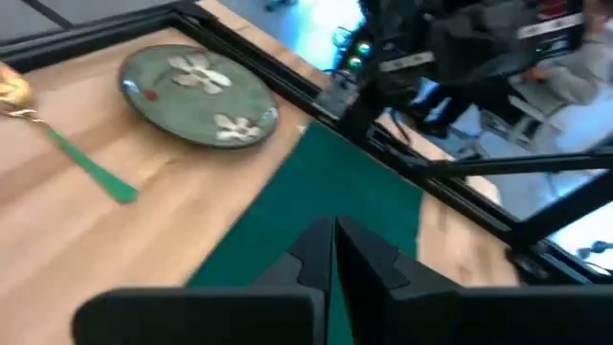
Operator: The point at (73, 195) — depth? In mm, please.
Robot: about 291 mm
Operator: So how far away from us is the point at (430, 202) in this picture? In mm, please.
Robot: about 562 mm
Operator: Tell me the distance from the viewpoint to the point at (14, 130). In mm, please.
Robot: about 306 mm
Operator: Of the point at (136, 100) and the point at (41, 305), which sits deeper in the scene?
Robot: the point at (136, 100)
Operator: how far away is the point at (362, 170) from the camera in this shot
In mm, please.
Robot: about 529 mm
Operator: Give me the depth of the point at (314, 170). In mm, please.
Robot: about 472 mm
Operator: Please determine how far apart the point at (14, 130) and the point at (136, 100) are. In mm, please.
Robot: about 117 mm
